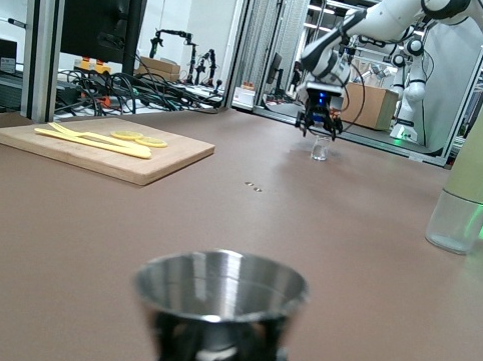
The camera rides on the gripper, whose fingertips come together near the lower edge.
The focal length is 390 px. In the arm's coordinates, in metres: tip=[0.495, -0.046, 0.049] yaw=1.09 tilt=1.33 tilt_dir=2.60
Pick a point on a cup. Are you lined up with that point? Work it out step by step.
Cup: at (220, 292)
Where the gripper would land if lowered vertically: below the image
Gap right in the image ~ -0.010 m
Gap up in the image ~ -0.014 m (as if seen from straight overhead; perspective puts the point's pixel above the landing spot)
Image right, in the arm's axes = (cos(yaw), sin(yaw)) = (cos(1.09), sin(1.09)) = (0.462, 0.887)
Image up, in the arm's axes = (-sin(yaw), cos(yaw)) = (-0.887, 0.462)
Move = gap right * image right + gap up * image up = -0.010 * (0.462, 0.887) + (-0.014) * (-0.887, 0.462) = (0.008, -0.015) m
Goal = tip + move = (0.495, -0.046) + (0.008, -0.015) = (0.503, -0.061) m
Length of the move = sqrt(0.008**2 + (-0.015)**2) = 0.017 m
Lined up (within 0.02 m)? 0.017 < 0.02, so yes
